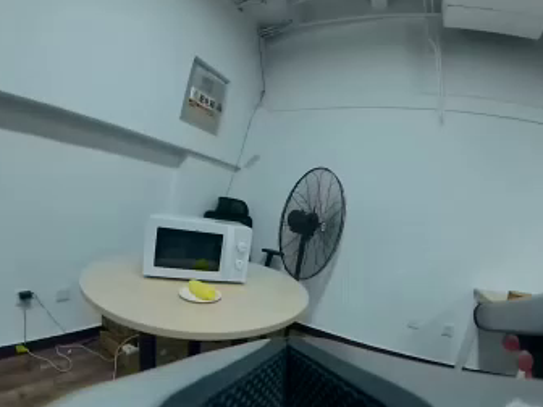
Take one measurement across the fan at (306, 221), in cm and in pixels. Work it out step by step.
Real size ≈ 43.4 cm
Edges: (283, 211), (339, 236)
Apparent size = √((339 − 283)² + (236 − 211)²) = 61 px
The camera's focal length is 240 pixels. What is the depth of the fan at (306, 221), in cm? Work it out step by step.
Distance from the camera = focal length × real size / apparent size = 240 × 43.4 / 61 = 170.8 cm
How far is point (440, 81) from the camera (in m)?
1.662
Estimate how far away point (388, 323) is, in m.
1.838
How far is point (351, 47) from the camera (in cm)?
200.5
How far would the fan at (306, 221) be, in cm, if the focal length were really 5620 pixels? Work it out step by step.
Distance from the camera = focal length × real size / apparent size = 5620 × 43.4 / 61 = 3998.5 cm
